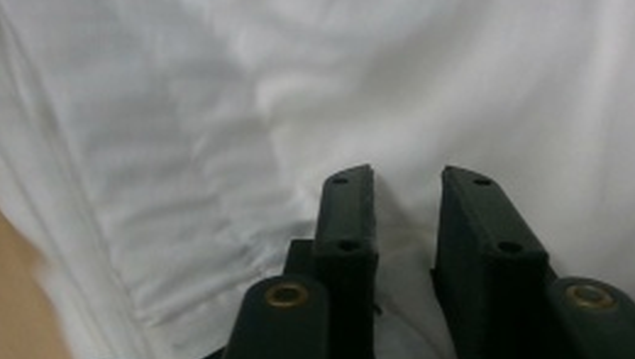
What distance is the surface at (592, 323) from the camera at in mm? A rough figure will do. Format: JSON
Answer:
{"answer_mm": 63}
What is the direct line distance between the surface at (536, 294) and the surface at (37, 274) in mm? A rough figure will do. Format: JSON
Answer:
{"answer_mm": 157}
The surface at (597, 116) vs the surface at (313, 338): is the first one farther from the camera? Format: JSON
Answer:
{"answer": true}
